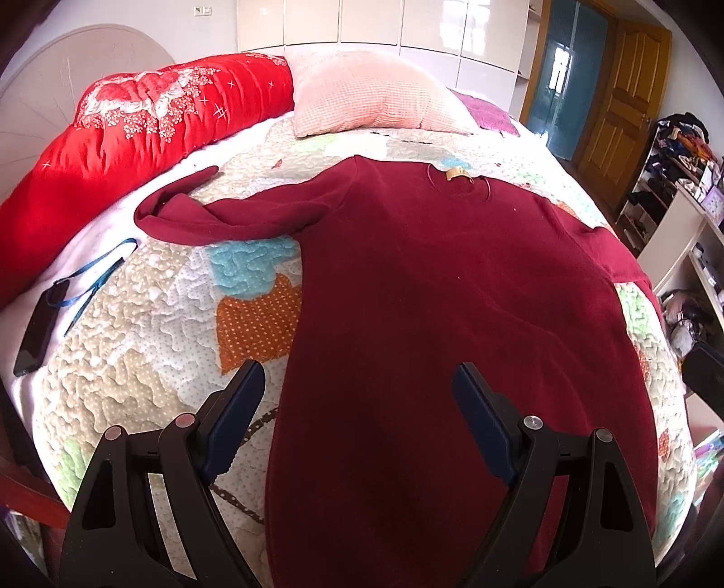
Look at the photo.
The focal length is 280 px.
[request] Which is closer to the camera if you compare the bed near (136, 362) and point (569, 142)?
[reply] bed near (136, 362)
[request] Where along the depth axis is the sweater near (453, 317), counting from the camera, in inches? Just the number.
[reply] 8.2
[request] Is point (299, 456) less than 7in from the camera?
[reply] Yes.
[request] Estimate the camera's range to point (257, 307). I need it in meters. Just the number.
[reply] 0.222
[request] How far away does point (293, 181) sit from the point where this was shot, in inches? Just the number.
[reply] 14.1
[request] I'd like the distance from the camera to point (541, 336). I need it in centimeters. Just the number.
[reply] 19.9
